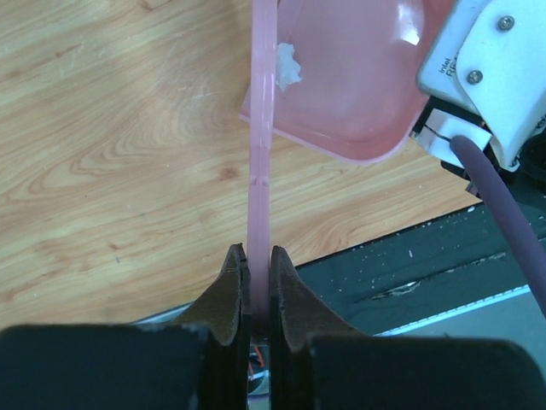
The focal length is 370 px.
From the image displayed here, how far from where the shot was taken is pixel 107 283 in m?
0.360

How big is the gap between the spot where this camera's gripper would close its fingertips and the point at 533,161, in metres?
0.142

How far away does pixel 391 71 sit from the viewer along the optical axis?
0.291 metres

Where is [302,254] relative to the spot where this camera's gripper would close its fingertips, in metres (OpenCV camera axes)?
(0.034, 0.031, 0.218)

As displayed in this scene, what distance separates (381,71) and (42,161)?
0.288 metres

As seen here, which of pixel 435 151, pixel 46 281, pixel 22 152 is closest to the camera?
pixel 435 151

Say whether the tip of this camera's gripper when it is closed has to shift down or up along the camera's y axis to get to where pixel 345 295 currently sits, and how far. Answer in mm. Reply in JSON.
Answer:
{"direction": "down", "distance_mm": 76}

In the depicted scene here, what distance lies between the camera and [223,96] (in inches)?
11.69

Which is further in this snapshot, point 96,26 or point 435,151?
point 96,26

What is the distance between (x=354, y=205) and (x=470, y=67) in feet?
0.704

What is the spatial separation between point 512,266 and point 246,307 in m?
0.401

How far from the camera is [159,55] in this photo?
28.0 centimetres

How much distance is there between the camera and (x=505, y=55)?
0.137 m

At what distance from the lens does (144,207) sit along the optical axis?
1.082 ft

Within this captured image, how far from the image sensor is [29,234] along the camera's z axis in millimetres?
330

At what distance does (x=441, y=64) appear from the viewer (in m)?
0.148

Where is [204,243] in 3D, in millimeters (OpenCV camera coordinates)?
(-66, 37, 352)

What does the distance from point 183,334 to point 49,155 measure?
32.8 cm

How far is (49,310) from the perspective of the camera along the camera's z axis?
367 millimetres

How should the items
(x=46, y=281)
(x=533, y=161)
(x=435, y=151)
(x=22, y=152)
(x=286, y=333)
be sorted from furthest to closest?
(x=46, y=281) → (x=22, y=152) → (x=533, y=161) → (x=435, y=151) → (x=286, y=333)

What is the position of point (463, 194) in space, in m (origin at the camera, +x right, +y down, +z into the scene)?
(0.183, -0.010, 0.357)

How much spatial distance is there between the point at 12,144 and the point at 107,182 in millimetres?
79

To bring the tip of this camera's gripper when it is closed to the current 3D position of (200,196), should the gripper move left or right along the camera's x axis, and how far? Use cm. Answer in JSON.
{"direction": "left", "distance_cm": 6.0}

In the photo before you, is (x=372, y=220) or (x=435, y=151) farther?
(x=372, y=220)

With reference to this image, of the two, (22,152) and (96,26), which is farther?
(22,152)

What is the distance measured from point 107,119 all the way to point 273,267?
0.244 m

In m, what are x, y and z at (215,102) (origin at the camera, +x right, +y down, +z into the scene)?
(-0.047, -0.083, 0.298)
